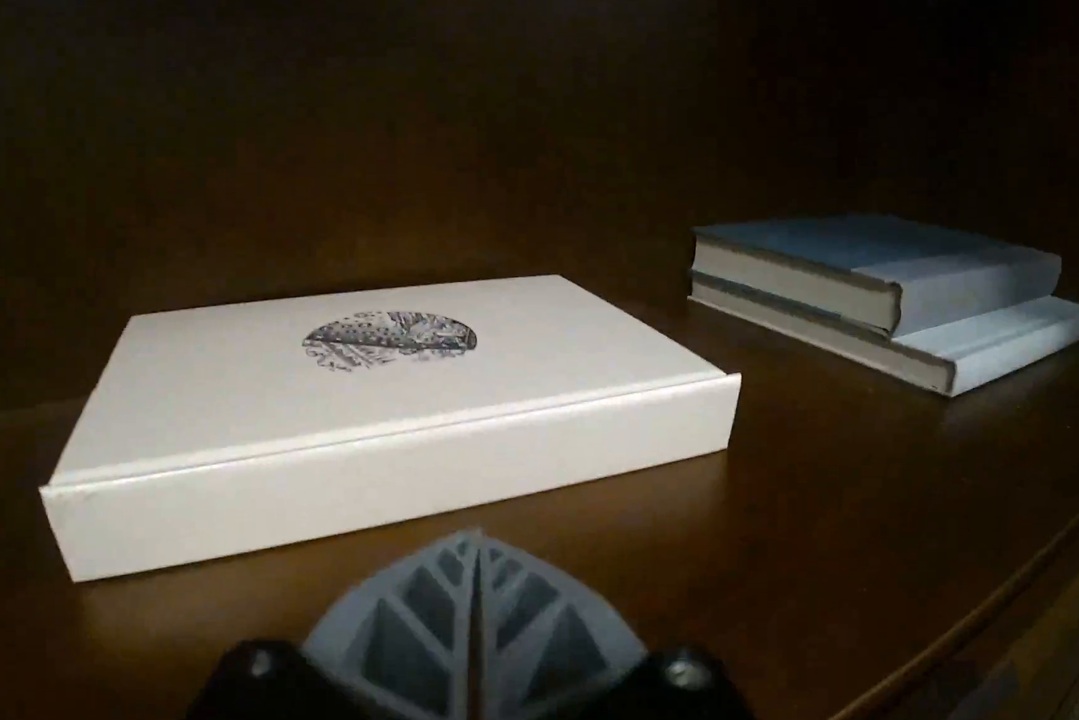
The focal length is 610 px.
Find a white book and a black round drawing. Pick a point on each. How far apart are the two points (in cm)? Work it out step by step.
White book: pixel (240, 427), depth ≈ 18.6 cm
Black round drawing: pixel (362, 341), depth ≈ 26.0 cm
Gap across the image ≈ 4.0 cm
Depth gap = 26.0 − 18.6 = 7.4 cm
Total distance = √(gap across the image² + depth gap²) = √(4.0² + 7.4²) = 8.4 cm
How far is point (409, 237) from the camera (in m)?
0.34
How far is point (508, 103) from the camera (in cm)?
33.8
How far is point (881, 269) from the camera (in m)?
0.31
